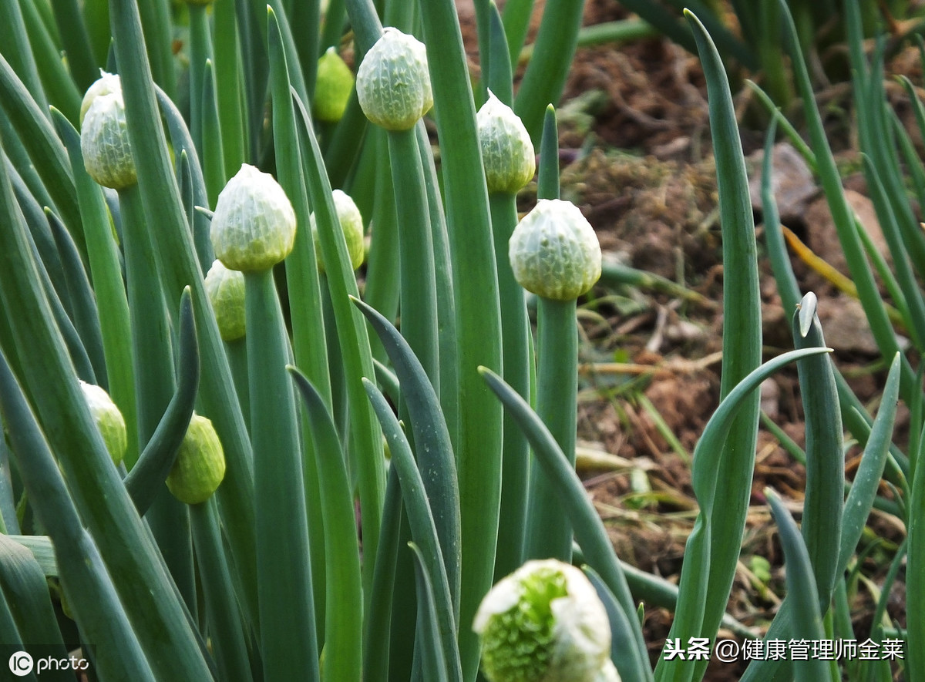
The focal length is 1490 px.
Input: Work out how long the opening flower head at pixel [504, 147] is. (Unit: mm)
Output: 43 millimeters
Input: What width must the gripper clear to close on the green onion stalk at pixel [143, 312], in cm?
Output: 1.4 centimeters
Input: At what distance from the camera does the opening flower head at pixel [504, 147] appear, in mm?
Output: 610 millimeters
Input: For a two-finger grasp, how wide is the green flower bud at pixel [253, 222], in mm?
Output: 31 millimeters
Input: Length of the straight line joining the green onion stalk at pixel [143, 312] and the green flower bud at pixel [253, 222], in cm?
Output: 10.8 centimeters
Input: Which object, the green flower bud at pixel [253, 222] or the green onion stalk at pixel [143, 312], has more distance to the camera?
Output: the green onion stalk
